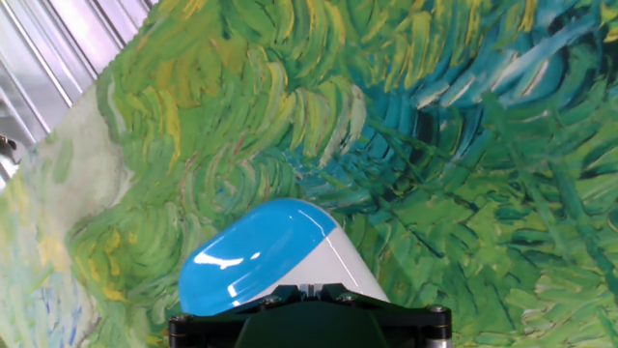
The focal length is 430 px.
(1) the depth at the point at <31, 287> (centimeters)?
Solution: 44.8 cm
(2) What is the distance between the camera and the point at <169, 161> (centimeters)?
Solution: 38.7 cm
(3) When you look at this picture and think about how far things are from the camera, which would you say is nearer, the point at <404, 121> or the point at <55, 86>?
Solution: The point at <404, 121>
(4) What depth does the camera see the point at <596, 287> at (centimeters)?
Solution: 30.8 cm
